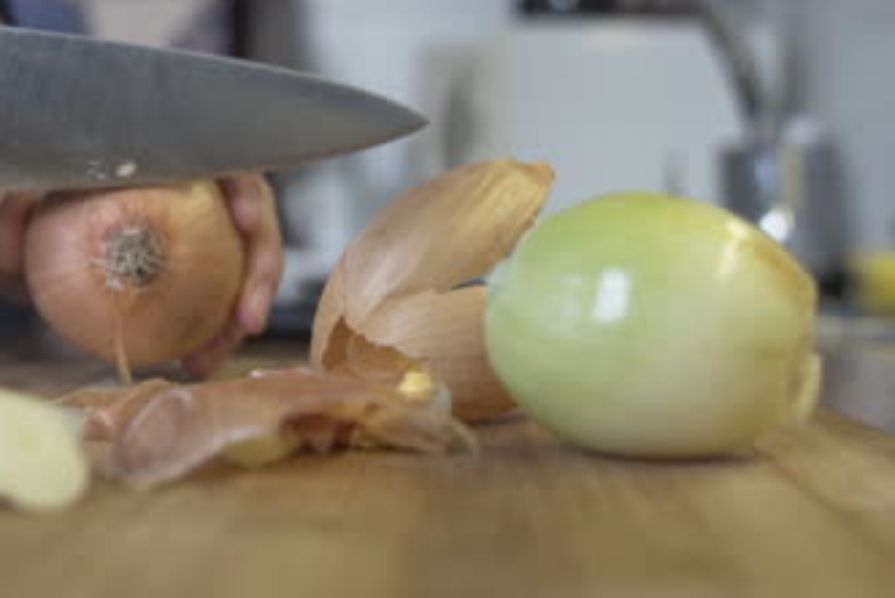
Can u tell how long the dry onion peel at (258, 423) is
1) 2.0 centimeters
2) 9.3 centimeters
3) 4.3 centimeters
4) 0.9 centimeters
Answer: 2)
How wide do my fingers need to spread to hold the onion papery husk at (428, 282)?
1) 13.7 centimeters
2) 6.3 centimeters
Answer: 2)
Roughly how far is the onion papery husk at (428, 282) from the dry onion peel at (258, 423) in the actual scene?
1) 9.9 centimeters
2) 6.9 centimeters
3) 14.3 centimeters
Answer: 1)
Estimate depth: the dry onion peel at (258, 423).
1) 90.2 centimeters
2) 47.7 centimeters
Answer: 2)
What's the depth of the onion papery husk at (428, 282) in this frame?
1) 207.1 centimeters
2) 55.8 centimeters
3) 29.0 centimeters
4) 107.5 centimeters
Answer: 2)
